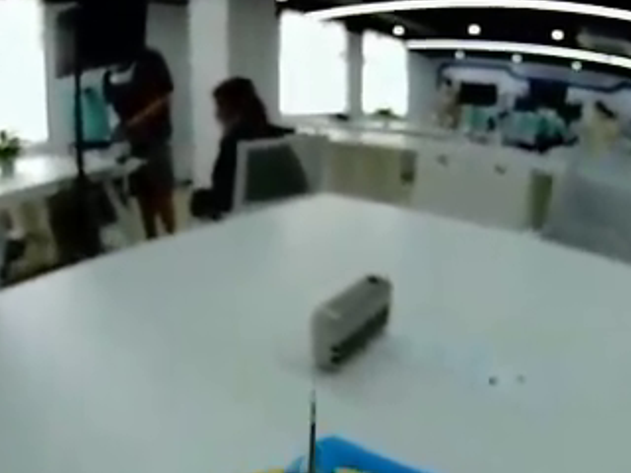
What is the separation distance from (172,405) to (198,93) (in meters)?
4.27

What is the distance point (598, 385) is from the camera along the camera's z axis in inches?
14.35

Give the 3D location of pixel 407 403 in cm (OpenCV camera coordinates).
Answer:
(8.7, 15.5, 36.3)

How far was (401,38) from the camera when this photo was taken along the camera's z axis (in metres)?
5.64

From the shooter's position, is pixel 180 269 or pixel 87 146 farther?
pixel 87 146

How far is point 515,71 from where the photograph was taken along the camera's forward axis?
5.08 metres

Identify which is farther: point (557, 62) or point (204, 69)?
point (557, 62)

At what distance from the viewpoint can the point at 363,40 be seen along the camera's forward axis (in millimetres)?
5285

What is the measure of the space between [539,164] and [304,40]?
12.775 feet

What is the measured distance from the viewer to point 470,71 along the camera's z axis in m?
5.43

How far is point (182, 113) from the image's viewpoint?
4.45 metres

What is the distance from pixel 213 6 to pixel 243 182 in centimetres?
303.4

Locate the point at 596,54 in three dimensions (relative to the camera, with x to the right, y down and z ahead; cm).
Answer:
(370.0, -248.4, 422.9)

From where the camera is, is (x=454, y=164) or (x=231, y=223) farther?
(x=454, y=164)

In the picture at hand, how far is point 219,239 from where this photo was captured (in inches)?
31.82

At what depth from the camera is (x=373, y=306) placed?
17.50 inches

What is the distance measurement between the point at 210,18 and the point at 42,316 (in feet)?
13.26

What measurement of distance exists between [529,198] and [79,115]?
244.6 centimetres

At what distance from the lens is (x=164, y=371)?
403 millimetres

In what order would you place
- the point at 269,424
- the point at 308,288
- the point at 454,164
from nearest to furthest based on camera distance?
1. the point at 269,424
2. the point at 308,288
3. the point at 454,164

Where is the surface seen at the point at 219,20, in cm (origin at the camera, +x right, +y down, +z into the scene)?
(-92.0, -214.4, 365.7)

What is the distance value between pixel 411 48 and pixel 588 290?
578.6 cm

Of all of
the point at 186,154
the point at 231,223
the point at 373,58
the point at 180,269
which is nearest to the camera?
the point at 180,269
